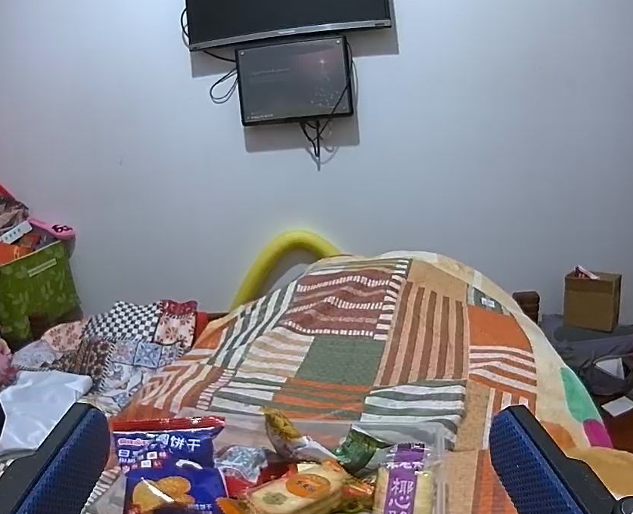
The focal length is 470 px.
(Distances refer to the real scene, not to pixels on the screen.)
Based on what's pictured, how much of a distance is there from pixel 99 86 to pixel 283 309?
56.29 inches

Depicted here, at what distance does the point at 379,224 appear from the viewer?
1715 millimetres

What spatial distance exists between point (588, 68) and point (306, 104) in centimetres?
109.7

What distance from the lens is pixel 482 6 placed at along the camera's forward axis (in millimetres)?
1460

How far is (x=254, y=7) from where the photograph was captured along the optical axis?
1.480m

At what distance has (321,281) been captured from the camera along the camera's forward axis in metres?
0.849

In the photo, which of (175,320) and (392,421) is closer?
(392,421)

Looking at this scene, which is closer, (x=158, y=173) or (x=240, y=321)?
(x=240, y=321)

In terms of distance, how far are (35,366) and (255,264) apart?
940 mm

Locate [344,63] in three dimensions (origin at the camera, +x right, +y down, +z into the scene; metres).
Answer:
(0.099, -0.660, 1.503)

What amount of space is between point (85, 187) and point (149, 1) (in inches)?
32.06

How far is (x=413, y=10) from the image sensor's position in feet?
4.900

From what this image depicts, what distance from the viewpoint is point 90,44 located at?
63.87 inches

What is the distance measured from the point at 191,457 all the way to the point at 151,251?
162.6cm

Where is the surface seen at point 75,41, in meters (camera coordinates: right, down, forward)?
(-0.993, -0.922, 1.622)

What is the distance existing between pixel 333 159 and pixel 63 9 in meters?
1.342

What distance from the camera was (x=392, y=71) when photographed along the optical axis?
1.562 m

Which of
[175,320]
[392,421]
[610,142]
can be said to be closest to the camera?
[392,421]

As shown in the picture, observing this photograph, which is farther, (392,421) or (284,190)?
(284,190)

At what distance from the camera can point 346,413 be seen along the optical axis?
538mm

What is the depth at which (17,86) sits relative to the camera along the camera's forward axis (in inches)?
66.41

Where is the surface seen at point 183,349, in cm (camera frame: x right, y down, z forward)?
(-32.5, 22.5, 109.8)

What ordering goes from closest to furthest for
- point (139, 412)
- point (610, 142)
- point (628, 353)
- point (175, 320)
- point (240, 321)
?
point (139, 412)
point (240, 321)
point (175, 320)
point (628, 353)
point (610, 142)
